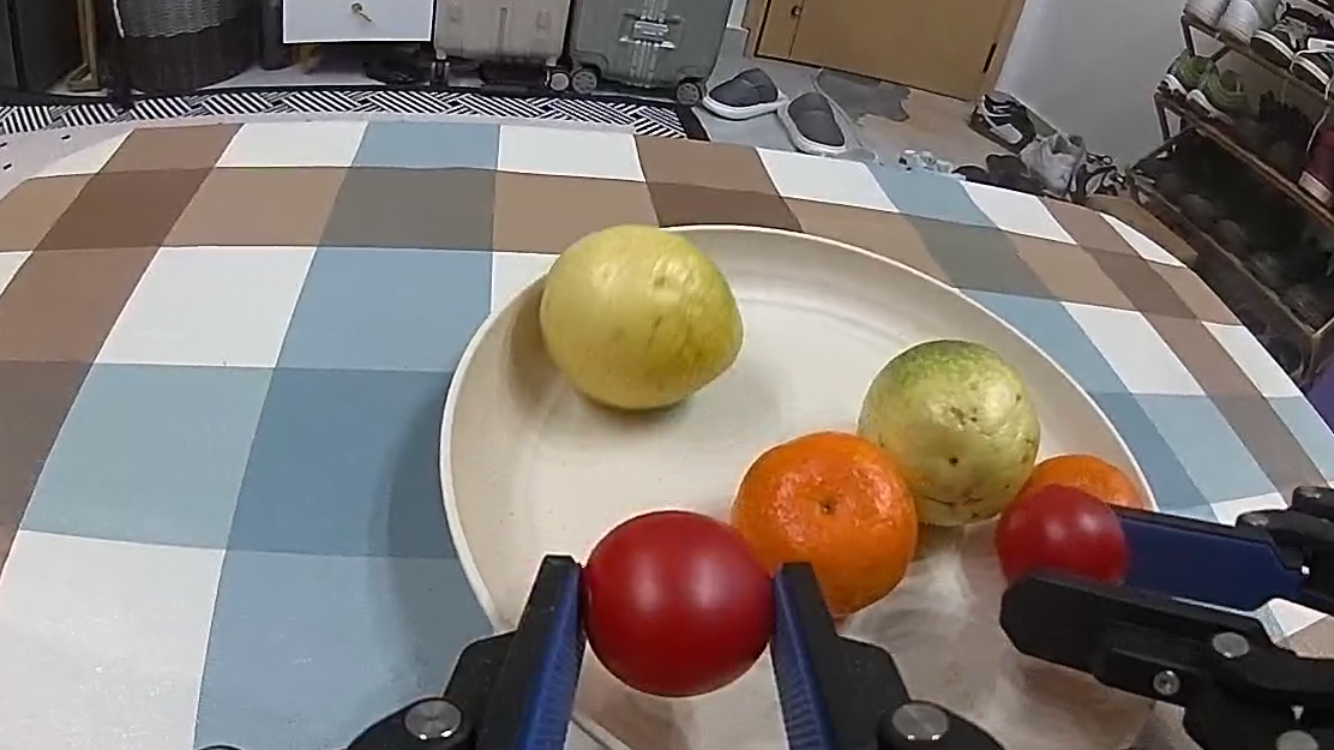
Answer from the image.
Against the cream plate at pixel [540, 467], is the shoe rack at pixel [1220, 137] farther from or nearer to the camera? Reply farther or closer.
Farther

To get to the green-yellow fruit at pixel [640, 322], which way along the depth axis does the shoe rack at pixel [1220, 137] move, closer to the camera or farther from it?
Closer

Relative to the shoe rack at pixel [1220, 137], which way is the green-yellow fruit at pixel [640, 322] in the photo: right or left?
Left

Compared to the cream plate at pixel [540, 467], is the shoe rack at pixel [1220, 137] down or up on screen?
Up

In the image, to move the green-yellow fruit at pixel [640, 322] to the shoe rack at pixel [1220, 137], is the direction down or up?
Up

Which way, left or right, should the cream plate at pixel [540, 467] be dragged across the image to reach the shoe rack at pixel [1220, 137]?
Right

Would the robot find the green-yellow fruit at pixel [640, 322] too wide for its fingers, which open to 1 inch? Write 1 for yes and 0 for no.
1

